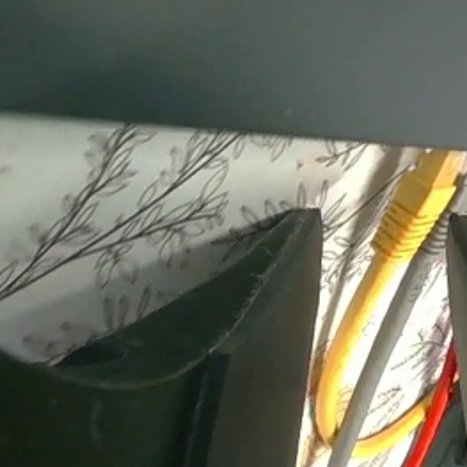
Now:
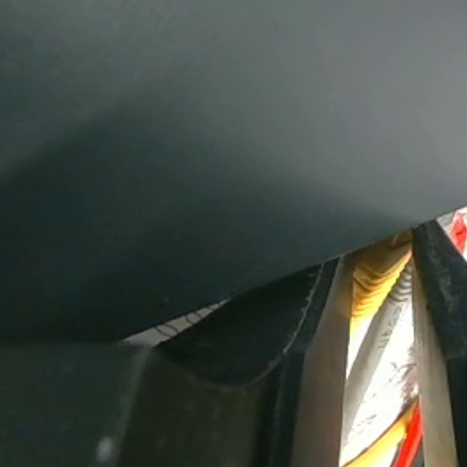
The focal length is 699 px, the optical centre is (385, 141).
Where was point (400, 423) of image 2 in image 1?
[422, 404]
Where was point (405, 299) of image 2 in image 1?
[437, 262]
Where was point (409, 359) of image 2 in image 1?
[433, 336]
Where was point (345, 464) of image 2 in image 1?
[369, 433]
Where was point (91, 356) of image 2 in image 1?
on the gripper
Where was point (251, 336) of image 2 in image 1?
on the gripper
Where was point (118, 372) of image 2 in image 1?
on the gripper
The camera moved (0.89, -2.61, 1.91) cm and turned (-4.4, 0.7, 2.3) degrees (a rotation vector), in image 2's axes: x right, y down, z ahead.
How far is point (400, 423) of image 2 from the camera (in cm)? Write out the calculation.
In image 1: (422, 404)
Lens distortion: small
Without the rotation = (422, 404) rotated by (4.4, -0.7, -2.3) degrees = (422, 343)
Parallax in y = 343 − 423 = -80 px
Pixels from centre = 343 − 141 = 202 px
Depth = (focal length × move down − pixels from centre × move ahead) / parallax = (699 × (-2.61) − 202 × 1.91) / (-80) = (-1824.39 − 385.82) / (-80) = -2210.21 / (-80) = 27.6 cm
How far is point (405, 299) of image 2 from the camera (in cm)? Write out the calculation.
In image 1: (437, 262)
Lens distortion: small
Without the rotation = (437, 262) rotated by (4.4, -0.7, -2.3) degrees = (432, 205)
Parallax in y = 205 − 299 = -94 px
Pixels from centre = 205 − 141 = 64 px
Depth = (focal length × move down − pixels from centre × move ahead) / parallax = (699 × (-2.61) − 64 × 1.91) / (-94) = (-1824.39 − 122.24) / (-94) = -1946.63 / (-94) = 20.7 cm
